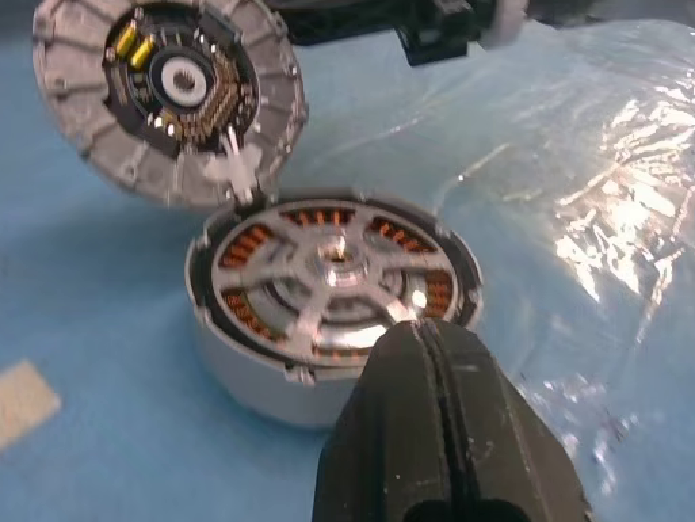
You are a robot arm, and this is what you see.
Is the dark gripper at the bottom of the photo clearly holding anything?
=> No, its fingers look closed and nothing can be seen held between them.
Which of the spot at (462, 357) or the spoked rotor at (279, 292) is the shorter distance from the camera?
=> the spot at (462, 357)
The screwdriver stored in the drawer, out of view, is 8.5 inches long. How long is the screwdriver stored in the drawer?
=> 8.5 inches
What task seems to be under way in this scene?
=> A motor seems to be being taken apart or put together.
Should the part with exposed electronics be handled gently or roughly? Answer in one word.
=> Gently
Does the spot at (25, 407) appear closer to the camera than the spot at (4, 155) in this picture?
=> yes
